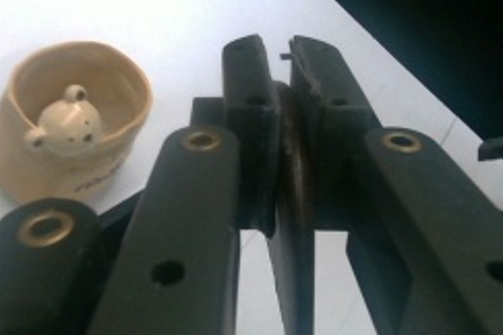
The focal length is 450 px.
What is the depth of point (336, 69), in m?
0.102
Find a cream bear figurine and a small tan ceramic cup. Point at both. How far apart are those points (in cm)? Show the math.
Cream bear figurine: at (67, 131), depth: about 20.4 cm
Small tan ceramic cup: at (38, 174), depth: about 23.9 cm
Difference in the image plane: about 3.8 cm
Depth difference = 23.9 - 20.4 = 3.5 cm
Total distance = sqrt(difference in the image plane^2 + depth difference^2) = sqrt(3.8^2 + 3.5^2) = 5.2 cm
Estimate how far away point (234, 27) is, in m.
0.456
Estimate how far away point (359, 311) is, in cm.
34.2
